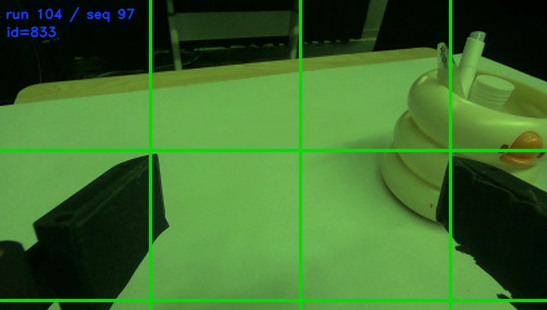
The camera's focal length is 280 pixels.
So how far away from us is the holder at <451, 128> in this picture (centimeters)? Depth: 18.1 cm.
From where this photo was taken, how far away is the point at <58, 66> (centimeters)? About 137.7 cm from the camera.
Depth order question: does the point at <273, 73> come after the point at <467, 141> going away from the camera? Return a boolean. true
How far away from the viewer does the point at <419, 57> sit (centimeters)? About 59.9 cm from the camera.
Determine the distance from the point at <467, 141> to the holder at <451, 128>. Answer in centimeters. They're about 1.2 cm apart.
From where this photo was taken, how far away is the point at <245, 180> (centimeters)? 24.7 cm from the camera.
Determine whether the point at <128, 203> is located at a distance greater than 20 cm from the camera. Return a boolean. false
